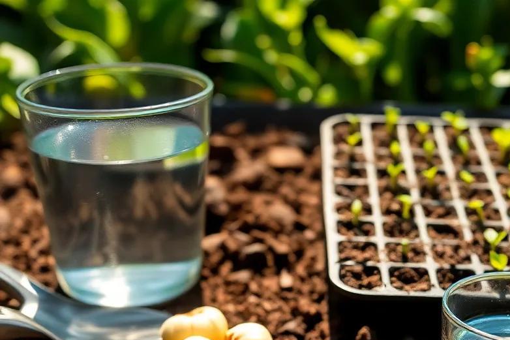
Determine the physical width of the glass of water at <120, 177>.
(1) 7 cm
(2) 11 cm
1
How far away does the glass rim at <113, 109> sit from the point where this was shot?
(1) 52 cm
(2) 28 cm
1
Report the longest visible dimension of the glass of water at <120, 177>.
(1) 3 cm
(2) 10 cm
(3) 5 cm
2
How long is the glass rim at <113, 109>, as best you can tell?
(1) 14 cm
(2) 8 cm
2
